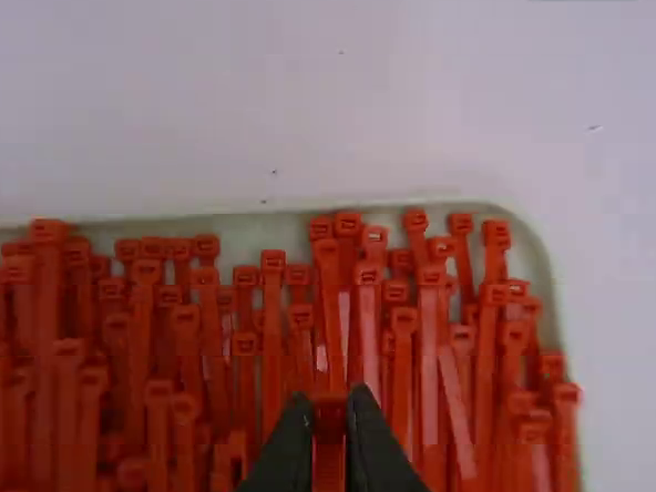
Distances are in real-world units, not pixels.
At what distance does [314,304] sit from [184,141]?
0.083 m

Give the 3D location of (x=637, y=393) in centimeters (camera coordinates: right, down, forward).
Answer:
(13.0, 6.2, 17.8)

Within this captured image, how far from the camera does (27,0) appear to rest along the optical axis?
0.174m

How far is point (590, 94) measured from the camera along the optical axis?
200mm

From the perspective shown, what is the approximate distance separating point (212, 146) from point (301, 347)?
0.086 meters

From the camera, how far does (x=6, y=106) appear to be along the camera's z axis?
0.165 meters

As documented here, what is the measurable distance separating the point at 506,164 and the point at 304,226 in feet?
0.310

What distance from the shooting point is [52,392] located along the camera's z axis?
137mm

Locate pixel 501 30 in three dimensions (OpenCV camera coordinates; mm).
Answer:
(80, -100, 200)

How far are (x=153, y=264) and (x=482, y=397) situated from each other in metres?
0.129

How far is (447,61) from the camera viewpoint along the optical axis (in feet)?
0.636

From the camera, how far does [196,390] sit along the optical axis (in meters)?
0.149

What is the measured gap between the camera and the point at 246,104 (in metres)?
0.178

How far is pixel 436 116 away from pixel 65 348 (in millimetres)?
167

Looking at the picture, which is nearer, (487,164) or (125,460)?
(125,460)

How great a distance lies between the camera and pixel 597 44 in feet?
0.674

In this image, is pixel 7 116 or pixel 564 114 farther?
pixel 564 114

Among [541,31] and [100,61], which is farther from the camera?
[541,31]

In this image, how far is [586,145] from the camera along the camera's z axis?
0.640ft

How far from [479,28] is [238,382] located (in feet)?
0.610

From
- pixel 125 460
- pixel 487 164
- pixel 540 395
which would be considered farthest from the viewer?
pixel 487 164

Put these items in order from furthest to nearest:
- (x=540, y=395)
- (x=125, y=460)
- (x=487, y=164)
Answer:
(x=487, y=164) > (x=540, y=395) > (x=125, y=460)

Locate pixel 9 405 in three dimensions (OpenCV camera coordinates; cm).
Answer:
(-10.1, 5.0, 13.5)
